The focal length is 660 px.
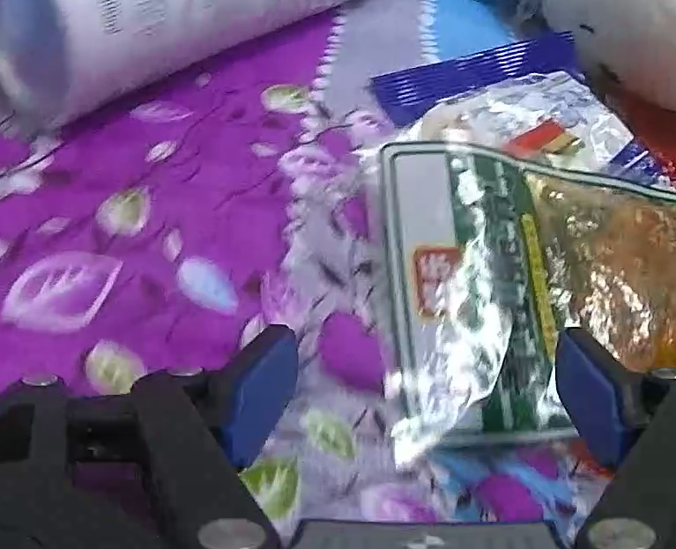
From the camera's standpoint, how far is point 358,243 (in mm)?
201

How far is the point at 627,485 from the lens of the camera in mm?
70

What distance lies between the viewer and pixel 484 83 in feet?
0.864

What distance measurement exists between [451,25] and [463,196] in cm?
15.2

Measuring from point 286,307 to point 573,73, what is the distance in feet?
0.640

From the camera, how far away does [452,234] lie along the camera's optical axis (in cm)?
19.6

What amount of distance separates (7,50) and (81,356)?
103 millimetres

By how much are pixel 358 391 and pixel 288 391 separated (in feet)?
0.123

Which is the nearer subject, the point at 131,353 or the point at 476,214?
the point at 131,353

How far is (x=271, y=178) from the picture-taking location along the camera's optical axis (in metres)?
0.202

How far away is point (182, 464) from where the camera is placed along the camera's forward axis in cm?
7.8

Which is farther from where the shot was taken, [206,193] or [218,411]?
[206,193]

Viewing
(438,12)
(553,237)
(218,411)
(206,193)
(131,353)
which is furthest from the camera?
(438,12)

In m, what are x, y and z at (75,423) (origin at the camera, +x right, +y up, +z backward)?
(-0.040, -0.023, -0.092)

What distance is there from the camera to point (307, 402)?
0.510 feet

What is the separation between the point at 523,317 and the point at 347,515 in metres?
0.083

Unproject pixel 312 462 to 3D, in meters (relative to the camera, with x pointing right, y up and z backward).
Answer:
(-0.007, -0.043, -0.146)

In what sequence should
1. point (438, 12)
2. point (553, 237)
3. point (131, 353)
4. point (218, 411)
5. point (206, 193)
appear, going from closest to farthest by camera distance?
1. point (218, 411)
2. point (131, 353)
3. point (206, 193)
4. point (553, 237)
5. point (438, 12)

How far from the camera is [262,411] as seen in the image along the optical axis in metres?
0.118

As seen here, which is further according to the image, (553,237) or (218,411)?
(553,237)

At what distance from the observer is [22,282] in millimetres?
142

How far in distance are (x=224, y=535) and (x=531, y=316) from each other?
0.471 ft

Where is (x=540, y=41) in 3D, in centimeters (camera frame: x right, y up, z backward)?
(9.4, 10.9, -28.6)
